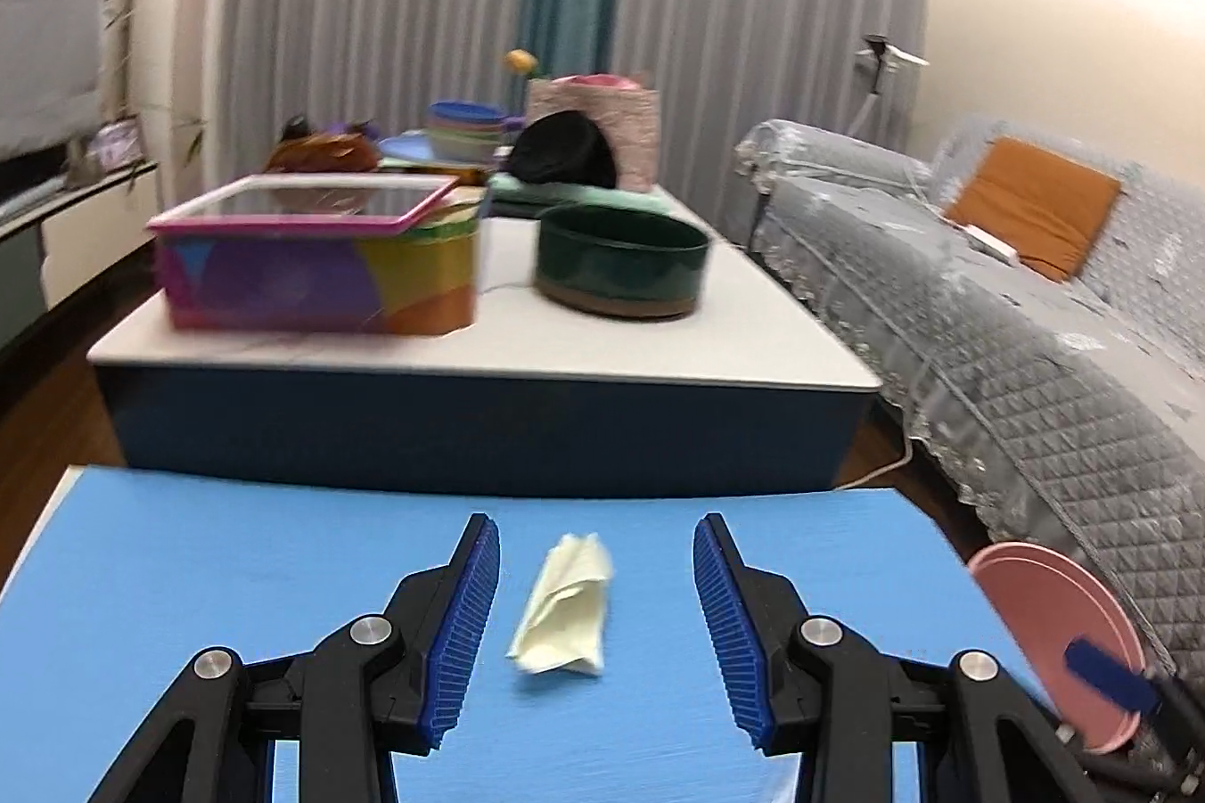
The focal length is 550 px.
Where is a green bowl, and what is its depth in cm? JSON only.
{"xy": [621, 259], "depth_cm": 37.8}
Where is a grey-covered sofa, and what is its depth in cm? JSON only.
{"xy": [1045, 344], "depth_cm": 63.2}
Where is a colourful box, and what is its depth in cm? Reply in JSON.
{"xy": [314, 264], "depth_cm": 30.0}
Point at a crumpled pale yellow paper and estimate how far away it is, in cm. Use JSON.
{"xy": [561, 607], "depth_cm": 25.2}
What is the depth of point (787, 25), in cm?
176.0
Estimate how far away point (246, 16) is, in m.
1.401
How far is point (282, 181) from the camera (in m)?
0.367
